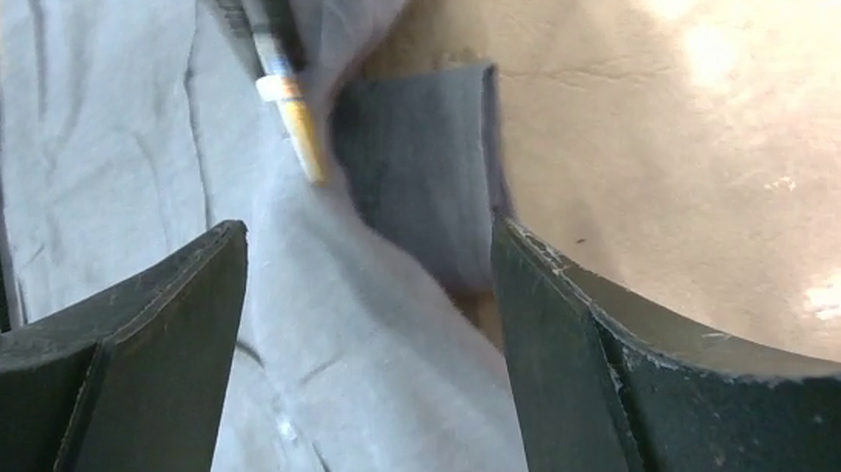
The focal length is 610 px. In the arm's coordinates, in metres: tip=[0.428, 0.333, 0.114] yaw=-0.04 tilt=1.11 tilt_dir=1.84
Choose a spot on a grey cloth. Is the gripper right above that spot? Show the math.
Grey cloth: at (368, 408)
Where the gripper would land: (498, 238)
Error right in the picture ~ -0.042 m
Error up in the picture ~ -0.060 m
Picture right, in the arm's axes = (cos(yaw), sin(yaw)) = (cos(-0.04), sin(-0.04)) = (0.999, -0.040)
Picture up, in the arm's axes = (-sin(yaw), cos(yaw)) = (0.040, 0.999)
Move = error right * picture right + error up * picture up = -0.042 * (0.999, -0.040) + (-0.060) * (0.040, 0.999) = (-0.044, -0.058) m
Goal = tip + move = (0.428, 0.333) + (-0.044, -0.058) = (0.384, 0.275) m
Length of the move = sqrt((-0.044)**2 + (-0.058)**2) = 0.073 m
Lined up (within 0.02 m)? 0.073 >= 0.02, so no
